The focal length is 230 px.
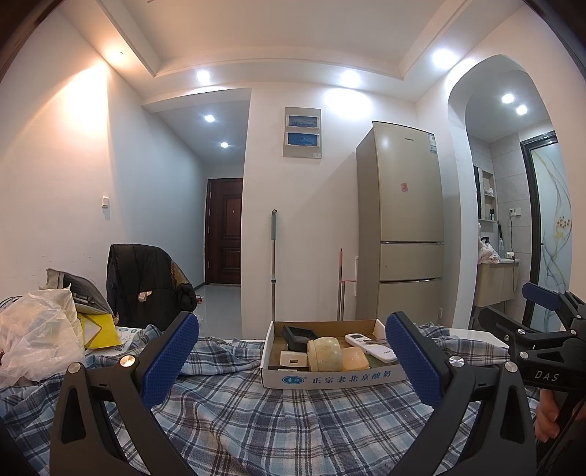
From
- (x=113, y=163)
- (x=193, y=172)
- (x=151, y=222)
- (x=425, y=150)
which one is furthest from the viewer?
(x=193, y=172)

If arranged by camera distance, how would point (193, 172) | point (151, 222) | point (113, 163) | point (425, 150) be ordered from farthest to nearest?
1. point (193, 172)
2. point (151, 222)
3. point (113, 163)
4. point (425, 150)

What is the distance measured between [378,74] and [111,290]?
8.912 ft

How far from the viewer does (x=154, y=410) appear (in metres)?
0.19

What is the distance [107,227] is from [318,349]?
6.900 feet

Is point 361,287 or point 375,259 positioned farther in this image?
point 361,287

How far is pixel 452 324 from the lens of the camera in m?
1.42

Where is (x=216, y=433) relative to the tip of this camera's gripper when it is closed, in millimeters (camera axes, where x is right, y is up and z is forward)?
(-82, -166, 39)

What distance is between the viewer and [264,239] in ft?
5.77

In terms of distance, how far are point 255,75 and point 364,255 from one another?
1883 millimetres

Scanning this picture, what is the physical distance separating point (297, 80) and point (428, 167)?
143.8cm

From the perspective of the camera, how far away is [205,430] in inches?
7.09

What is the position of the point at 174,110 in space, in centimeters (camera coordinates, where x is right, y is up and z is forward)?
(-141.3, 162.5, 204.2)

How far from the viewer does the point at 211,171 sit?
4.28 meters

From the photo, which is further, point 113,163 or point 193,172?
point 193,172

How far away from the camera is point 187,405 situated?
8.43 inches

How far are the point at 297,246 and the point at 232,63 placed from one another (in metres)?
1.73

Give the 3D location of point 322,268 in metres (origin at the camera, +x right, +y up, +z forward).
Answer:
(0.235, -0.166, 1.772)

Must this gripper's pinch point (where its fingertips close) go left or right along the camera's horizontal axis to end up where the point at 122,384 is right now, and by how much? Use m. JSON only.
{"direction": "left", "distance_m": 0.058}

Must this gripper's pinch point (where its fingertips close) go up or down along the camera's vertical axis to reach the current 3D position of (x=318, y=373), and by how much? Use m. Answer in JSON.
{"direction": "down", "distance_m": 0.147}

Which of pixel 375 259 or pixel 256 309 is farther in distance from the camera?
pixel 256 309

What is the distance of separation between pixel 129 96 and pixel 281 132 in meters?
1.66

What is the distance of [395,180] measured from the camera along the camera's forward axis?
1.29 m

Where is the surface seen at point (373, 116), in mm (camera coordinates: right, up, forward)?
(765, 1242, 1782)

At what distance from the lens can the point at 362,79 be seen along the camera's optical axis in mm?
1602

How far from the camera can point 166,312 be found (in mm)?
1228

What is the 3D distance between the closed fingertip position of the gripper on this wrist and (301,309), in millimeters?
1704
